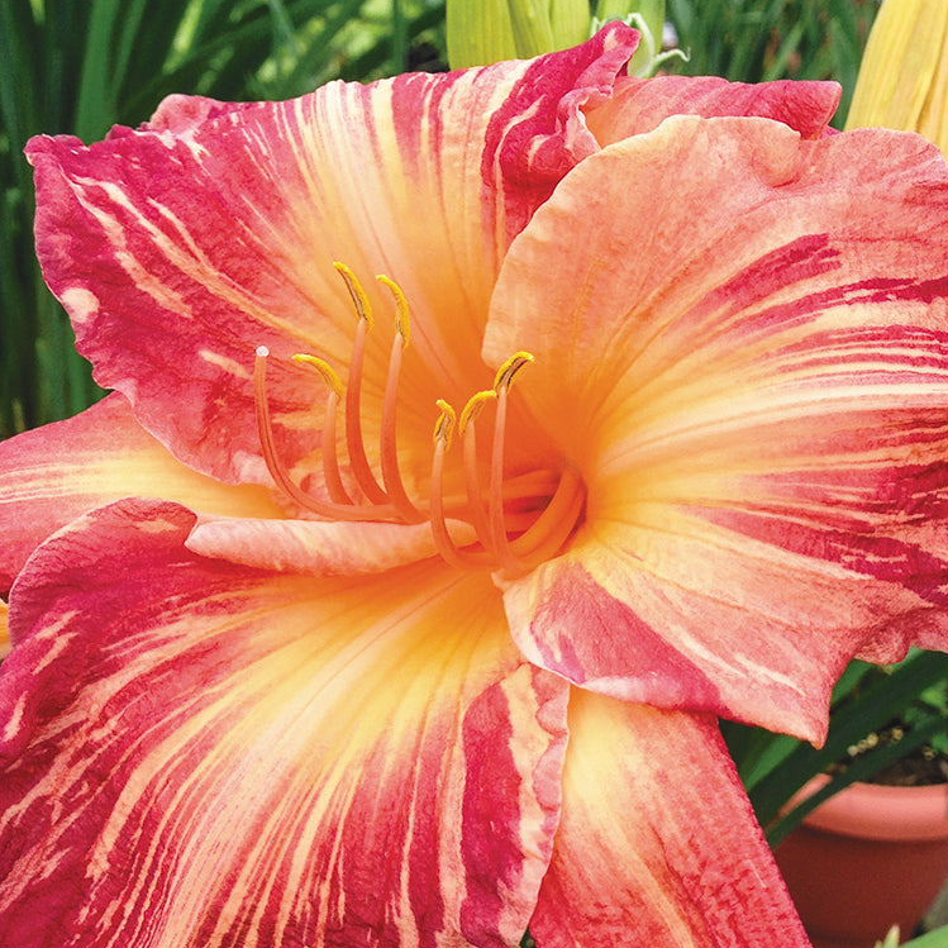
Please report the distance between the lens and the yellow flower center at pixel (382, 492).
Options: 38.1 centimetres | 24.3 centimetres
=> 24.3 centimetres
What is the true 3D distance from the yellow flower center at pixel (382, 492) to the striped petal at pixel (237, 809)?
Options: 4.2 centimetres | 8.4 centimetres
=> 4.2 centimetres
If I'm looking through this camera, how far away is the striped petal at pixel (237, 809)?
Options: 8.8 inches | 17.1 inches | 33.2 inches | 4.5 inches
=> 8.8 inches
